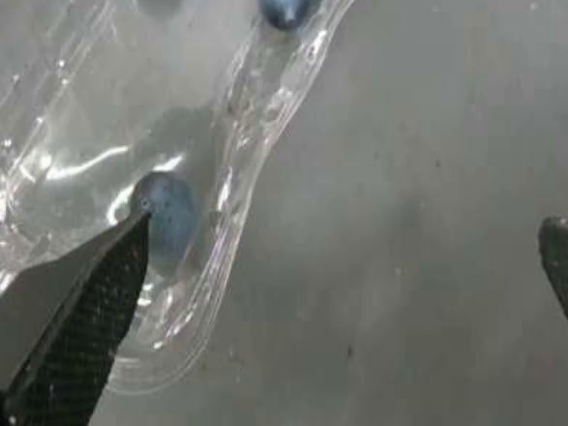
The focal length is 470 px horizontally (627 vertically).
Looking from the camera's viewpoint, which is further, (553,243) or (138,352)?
(138,352)

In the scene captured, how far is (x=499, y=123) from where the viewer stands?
20.1 centimetres

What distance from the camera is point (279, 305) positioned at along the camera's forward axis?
16.3cm

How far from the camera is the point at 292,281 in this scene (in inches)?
6.52

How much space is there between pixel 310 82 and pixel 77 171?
8.8 centimetres

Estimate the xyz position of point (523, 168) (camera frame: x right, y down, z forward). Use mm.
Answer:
(104, -14, 198)

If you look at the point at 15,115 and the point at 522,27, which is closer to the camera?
the point at 15,115

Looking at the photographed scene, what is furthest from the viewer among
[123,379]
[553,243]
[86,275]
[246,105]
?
[246,105]

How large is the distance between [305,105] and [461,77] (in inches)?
2.89

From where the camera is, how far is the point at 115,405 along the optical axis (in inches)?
5.71

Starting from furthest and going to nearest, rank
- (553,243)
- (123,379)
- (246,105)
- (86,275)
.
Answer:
(246,105) → (123,379) → (553,243) → (86,275)

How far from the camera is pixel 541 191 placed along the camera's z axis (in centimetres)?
19.7

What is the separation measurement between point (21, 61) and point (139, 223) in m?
0.09

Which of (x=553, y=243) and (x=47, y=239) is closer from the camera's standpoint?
(x=553, y=243)

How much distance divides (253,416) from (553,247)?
9.6cm

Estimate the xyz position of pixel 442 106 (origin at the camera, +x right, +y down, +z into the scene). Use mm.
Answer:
(68, -34, 197)

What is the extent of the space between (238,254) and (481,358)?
3.75 inches

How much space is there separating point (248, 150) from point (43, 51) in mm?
76

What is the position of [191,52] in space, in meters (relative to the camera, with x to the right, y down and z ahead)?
(-0.035, -0.045, 0.179)

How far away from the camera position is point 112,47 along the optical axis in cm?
17.3

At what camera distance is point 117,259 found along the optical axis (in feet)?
0.34

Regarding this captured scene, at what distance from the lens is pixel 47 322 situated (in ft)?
0.27

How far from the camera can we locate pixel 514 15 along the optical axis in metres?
0.22
